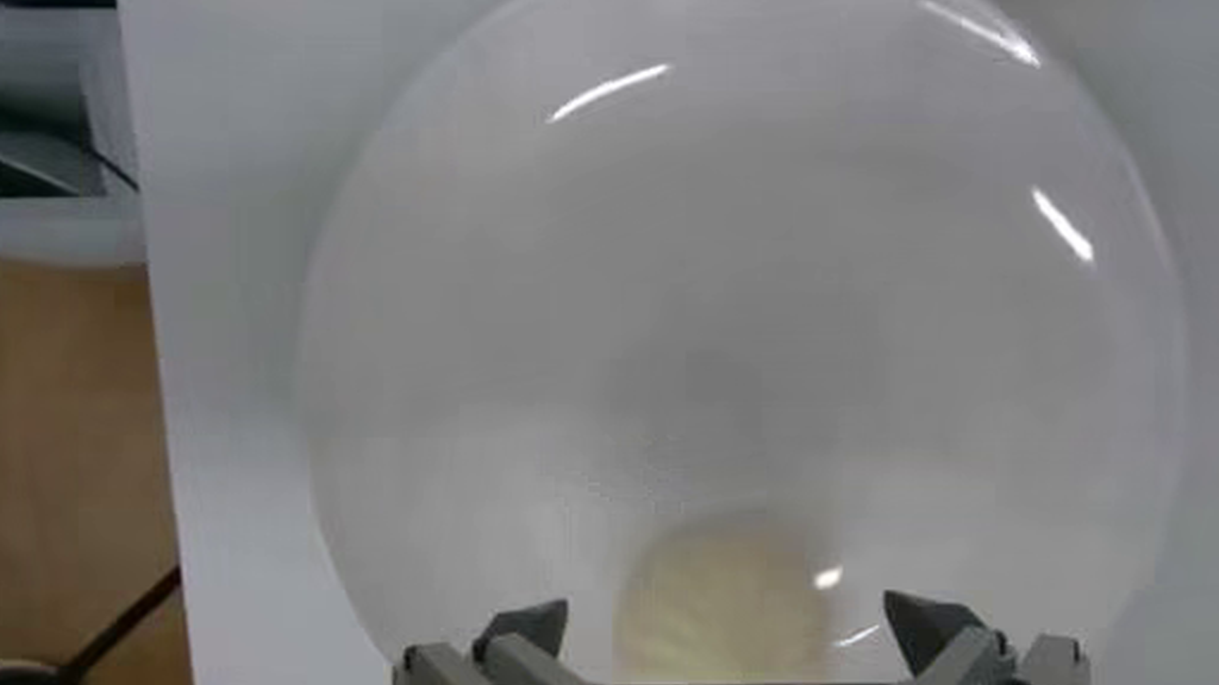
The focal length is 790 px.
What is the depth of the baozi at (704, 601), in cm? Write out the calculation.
Physical size ≈ 8.0 cm
Edges: (620, 601), (827, 601)
Size in pixels = 827 - 620 = 207 px
Distance = focal length · physical size / size in pixels = 790 · 8.0 / 207 = 30.5 cm
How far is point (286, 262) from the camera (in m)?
0.281
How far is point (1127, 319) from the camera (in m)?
0.291
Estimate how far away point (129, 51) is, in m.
0.269
